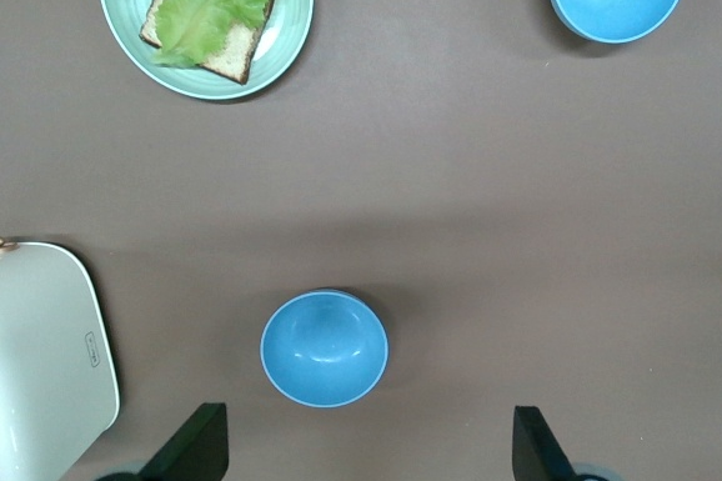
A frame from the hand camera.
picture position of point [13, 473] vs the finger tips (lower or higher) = lower
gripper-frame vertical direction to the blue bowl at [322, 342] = down
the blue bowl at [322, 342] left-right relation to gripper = left
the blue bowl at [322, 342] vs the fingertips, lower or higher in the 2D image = higher
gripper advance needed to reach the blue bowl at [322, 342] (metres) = 0.389
